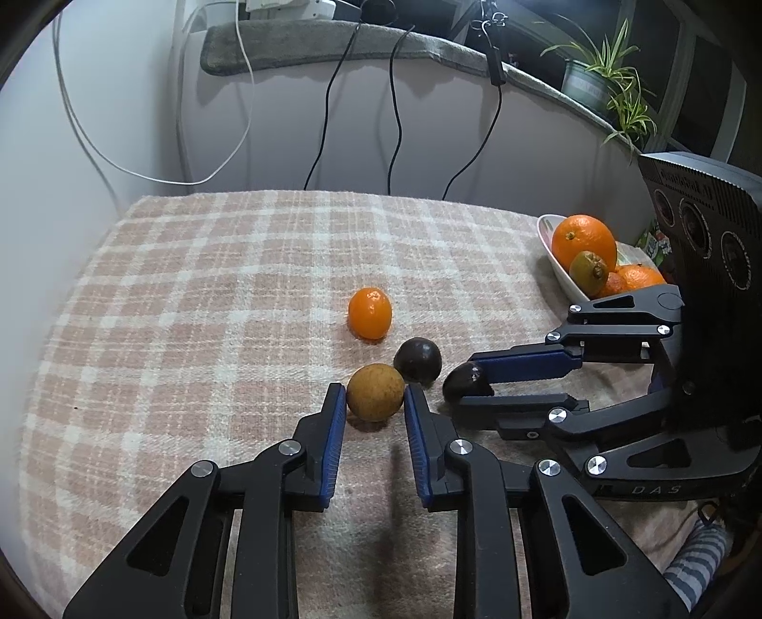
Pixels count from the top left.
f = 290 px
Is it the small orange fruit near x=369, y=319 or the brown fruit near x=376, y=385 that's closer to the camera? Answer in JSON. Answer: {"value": "brown fruit"}
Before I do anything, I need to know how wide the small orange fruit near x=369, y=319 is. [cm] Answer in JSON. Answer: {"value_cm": 2.4}
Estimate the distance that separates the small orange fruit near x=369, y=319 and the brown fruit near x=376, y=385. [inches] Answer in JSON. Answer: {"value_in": 1.8}
